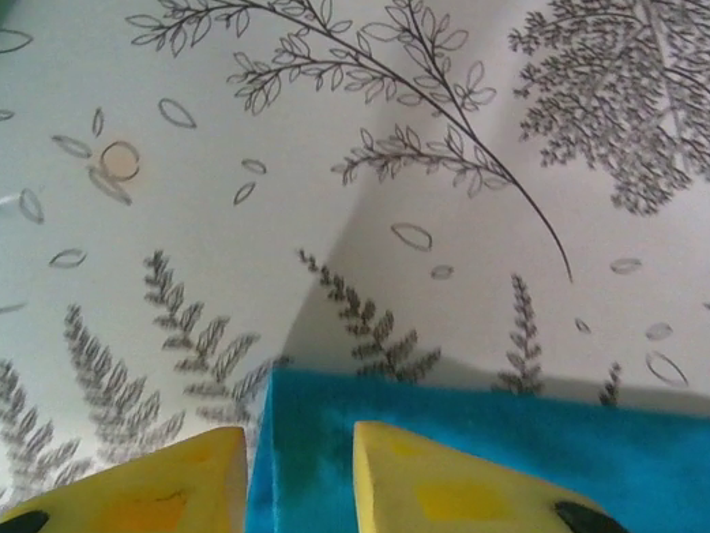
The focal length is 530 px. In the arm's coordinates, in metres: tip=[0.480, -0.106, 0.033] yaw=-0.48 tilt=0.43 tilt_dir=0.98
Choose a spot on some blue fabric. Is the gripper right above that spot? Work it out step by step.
Blue fabric: at (647, 466)
Where the gripper would land: (299, 439)
Error right in the image ≈ 0.068 m
Error up in the image ≈ -0.009 m
Image right, in the arm's axes = (cos(yaw), sin(yaw)) = (cos(-0.48), sin(-0.48)) = (0.887, -0.462)
Image up, in the arm's axes = (-sin(yaw), cos(yaw)) = (0.462, 0.887)
Move = error right × image right + error up × image up = 0.068 × (0.887, -0.462) + (-0.009) × (0.462, 0.887) = (0.056, -0.039) m
Target = tip + move = (0.480, -0.106) + (0.056, -0.039) = (0.536, -0.145) m
Distance to move = √(0.056² + (-0.039)²) = 0.068 m
Lined up (within 0.02 m)? 0.068 ≥ 0.02, so no
